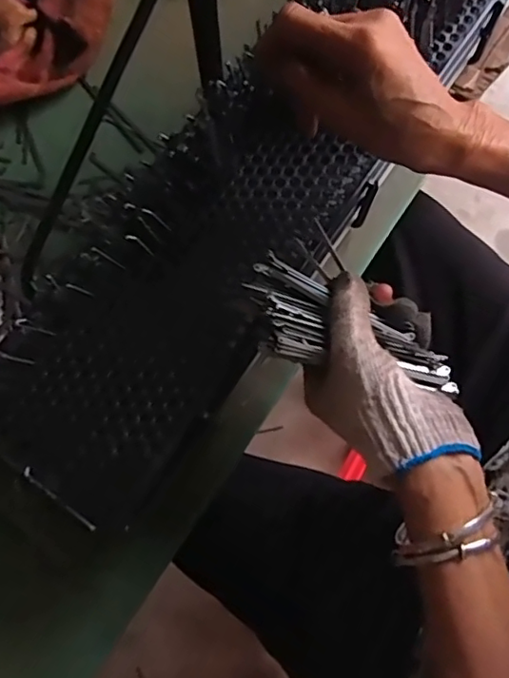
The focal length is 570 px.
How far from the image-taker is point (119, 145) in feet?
1.748

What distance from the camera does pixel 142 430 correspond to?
1.276ft

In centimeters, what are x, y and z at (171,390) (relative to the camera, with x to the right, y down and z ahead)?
(-5.4, 3.3, 39.3)

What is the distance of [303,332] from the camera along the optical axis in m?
0.347

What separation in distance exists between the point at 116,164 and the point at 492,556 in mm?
440

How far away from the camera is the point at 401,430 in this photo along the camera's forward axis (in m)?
0.300

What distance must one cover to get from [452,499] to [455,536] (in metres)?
0.018

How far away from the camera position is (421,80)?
11.85 inches

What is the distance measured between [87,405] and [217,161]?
7.87 inches

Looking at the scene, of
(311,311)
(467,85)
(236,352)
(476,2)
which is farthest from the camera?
(467,85)

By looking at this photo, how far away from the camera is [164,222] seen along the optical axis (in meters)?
0.412

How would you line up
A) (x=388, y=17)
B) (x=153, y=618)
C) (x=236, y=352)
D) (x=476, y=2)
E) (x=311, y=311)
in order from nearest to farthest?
(x=388, y=17) < (x=311, y=311) < (x=236, y=352) < (x=476, y=2) < (x=153, y=618)

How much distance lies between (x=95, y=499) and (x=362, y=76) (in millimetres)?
302

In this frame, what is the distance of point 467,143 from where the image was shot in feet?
1.030

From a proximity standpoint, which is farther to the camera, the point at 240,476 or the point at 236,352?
the point at 240,476

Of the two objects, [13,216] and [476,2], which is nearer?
[476,2]

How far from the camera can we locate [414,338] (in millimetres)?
365

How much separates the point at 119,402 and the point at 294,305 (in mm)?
135

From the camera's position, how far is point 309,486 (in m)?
0.536

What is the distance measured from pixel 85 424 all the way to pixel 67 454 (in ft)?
0.068

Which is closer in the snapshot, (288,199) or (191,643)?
(288,199)

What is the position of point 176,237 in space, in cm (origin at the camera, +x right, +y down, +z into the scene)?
(-5.6, -7.5, 41.6)

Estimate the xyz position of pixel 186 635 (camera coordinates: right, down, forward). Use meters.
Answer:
(-0.102, 0.461, 0.951)
